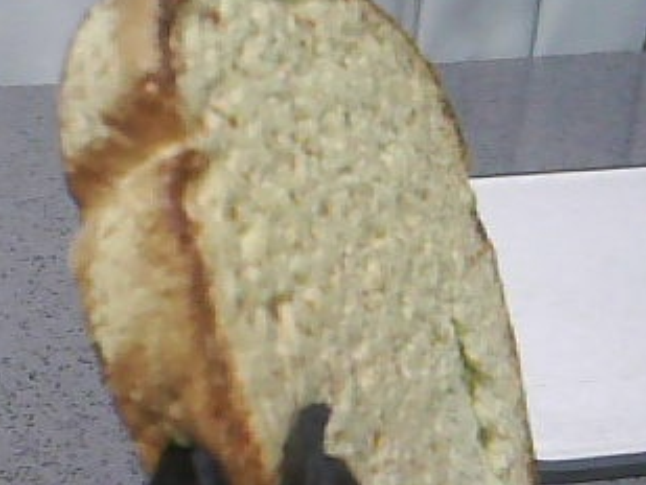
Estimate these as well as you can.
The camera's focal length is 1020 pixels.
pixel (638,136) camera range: 68cm
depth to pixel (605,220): 57cm
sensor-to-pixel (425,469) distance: 15cm
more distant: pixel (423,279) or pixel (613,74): pixel (613,74)
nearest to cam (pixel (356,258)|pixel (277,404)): pixel (277,404)
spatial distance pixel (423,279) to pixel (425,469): 3cm
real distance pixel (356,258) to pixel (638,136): 57cm
